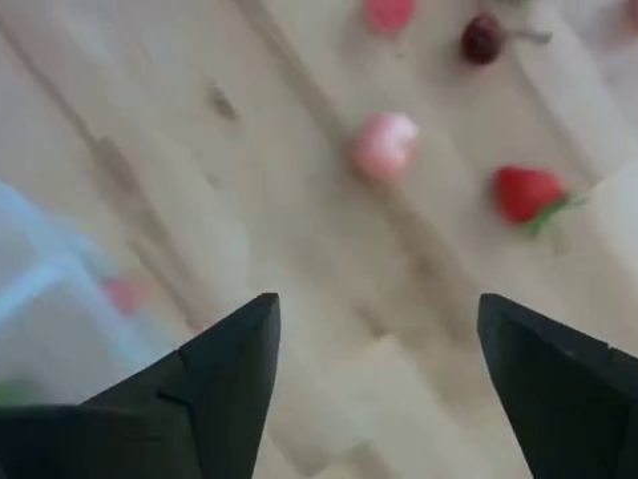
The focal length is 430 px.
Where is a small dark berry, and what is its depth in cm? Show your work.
Position in the image: (483, 37)
Opposite edges: (466, 28), (500, 51)
Size in pixels = sqrt((500 - 466)^2 + (51 - 28)^2) = 41 px
Real size ≈ 2.2 cm
Depth = focal length * real size / size in pixels = 430 * 2.2 / 41 = 23.1 cm
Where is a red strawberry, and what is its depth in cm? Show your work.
Position in the image: (531, 194)
Opposite edges: (506, 166), (548, 218)
Size in pixels = sqrt((548 - 506)^2 + (218 - 166)^2) = 67 px
Real size ≈ 3.8 cm
Depth = focal length * real size / size in pixels = 430 * 3.8 / 67 = 24.4 cm
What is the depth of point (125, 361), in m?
0.236
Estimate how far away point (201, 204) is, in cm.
23.4
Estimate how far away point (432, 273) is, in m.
0.242
